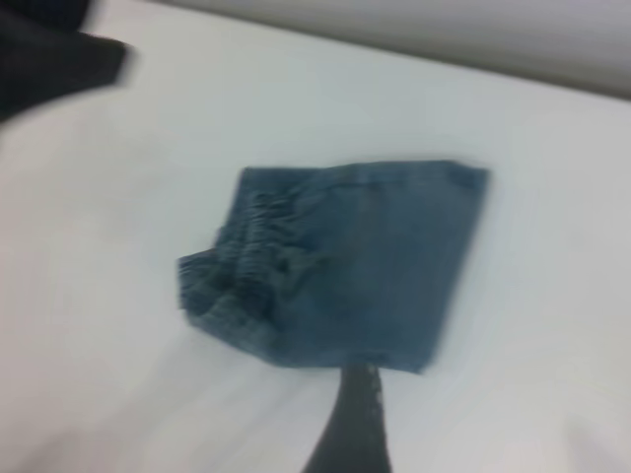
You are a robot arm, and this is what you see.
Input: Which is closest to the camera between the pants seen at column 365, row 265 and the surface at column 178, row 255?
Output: the pants seen at column 365, row 265
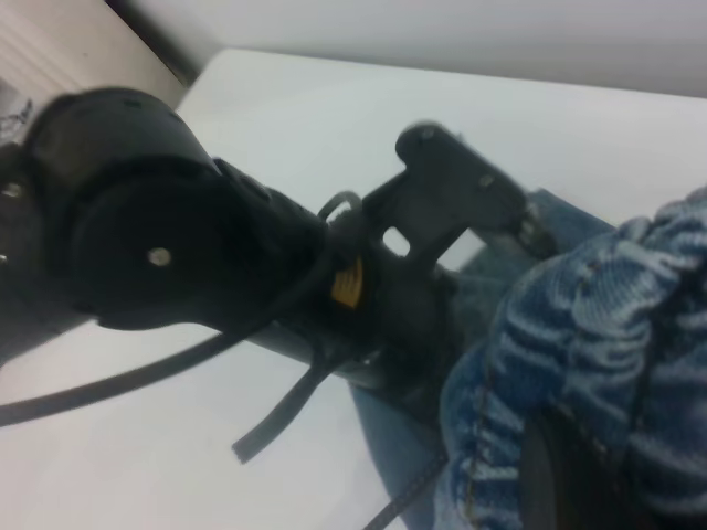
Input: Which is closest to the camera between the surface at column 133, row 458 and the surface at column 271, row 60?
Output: the surface at column 133, row 458
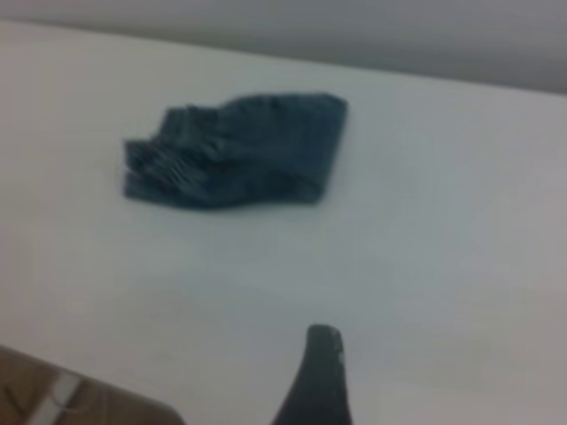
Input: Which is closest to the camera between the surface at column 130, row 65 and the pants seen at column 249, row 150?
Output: the pants seen at column 249, row 150
